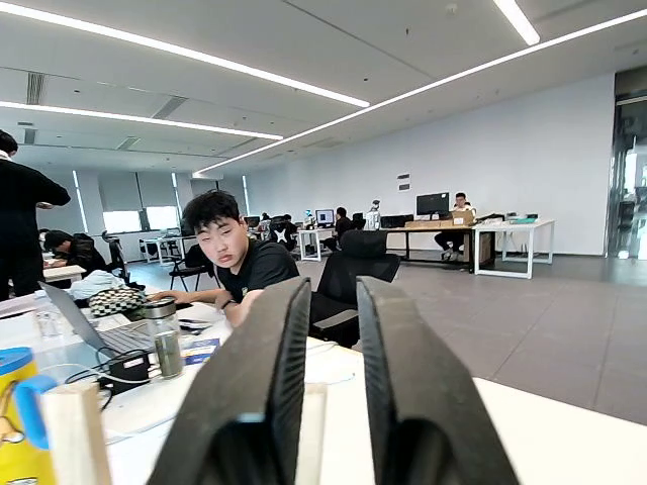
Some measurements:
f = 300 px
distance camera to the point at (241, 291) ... 106.4 cm.
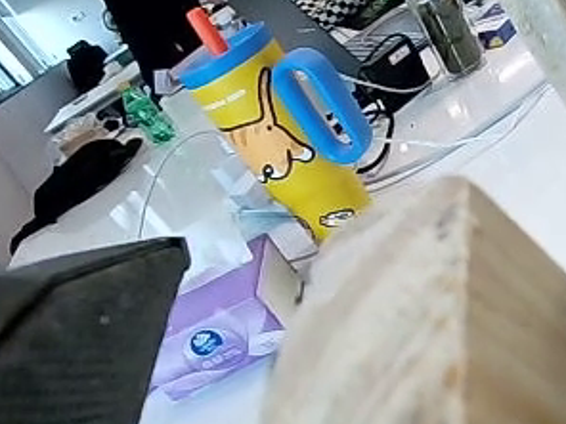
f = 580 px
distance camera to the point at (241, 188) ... 62.9 cm.
